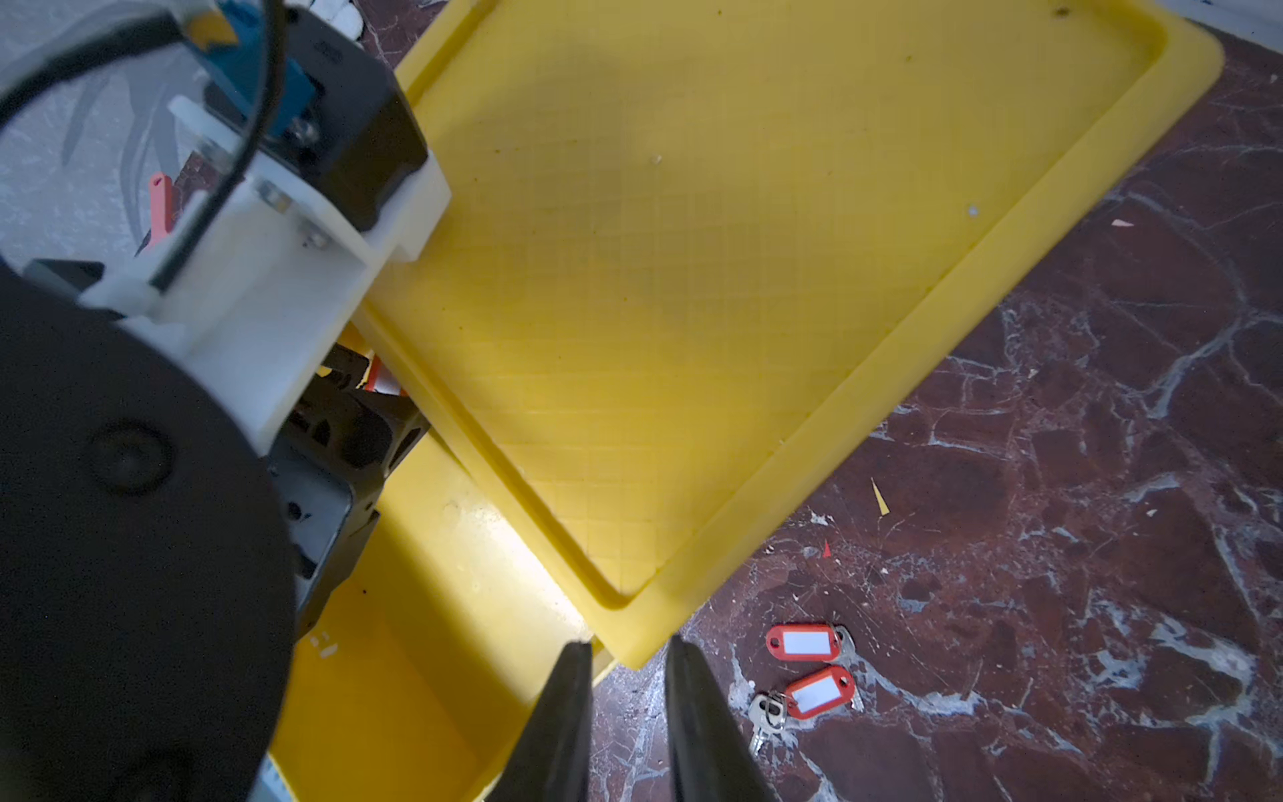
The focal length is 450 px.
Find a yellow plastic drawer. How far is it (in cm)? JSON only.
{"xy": [759, 190], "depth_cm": 12.8}
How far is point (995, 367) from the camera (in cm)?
30.7
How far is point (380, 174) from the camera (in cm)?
10.9
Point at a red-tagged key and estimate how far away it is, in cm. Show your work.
Position in the image: (822, 692)
Edge pixels: (787, 705), (853, 679)
Size in the image = √((853 − 787)² + (705 − 679)²) = 71 px
True size ≈ 4.9 cm
Distance = focal length × true size ÷ size in the image = 450 × 4.9 ÷ 71 = 31.1 cm
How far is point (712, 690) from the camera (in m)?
0.078
